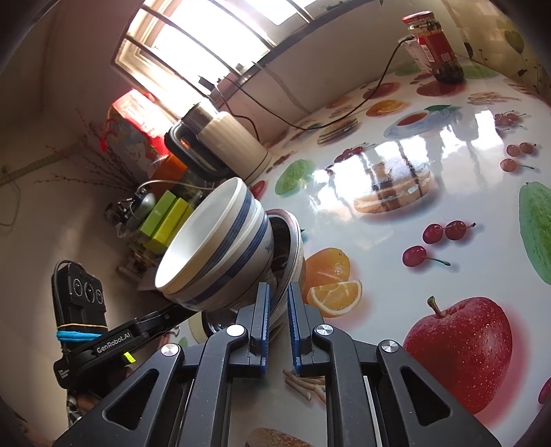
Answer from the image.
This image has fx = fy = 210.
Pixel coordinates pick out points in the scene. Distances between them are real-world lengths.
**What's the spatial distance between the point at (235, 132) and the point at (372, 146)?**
~32.4 cm

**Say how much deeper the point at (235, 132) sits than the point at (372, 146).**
~19.9 cm

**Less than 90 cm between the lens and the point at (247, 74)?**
yes

